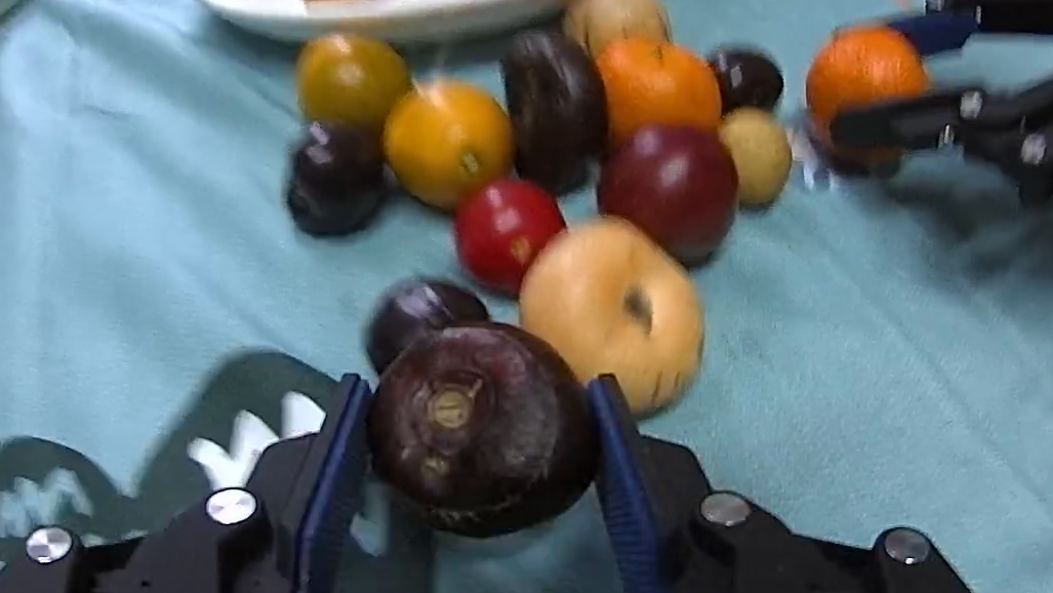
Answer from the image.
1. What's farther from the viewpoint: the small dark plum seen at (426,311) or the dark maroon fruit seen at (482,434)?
The small dark plum.
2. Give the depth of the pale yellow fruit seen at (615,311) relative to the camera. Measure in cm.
13.4 cm.
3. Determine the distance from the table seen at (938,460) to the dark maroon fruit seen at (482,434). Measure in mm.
127 mm.
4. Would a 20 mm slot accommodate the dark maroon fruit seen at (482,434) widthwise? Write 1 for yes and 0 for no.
0
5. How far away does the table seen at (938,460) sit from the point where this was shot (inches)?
4.9 in.
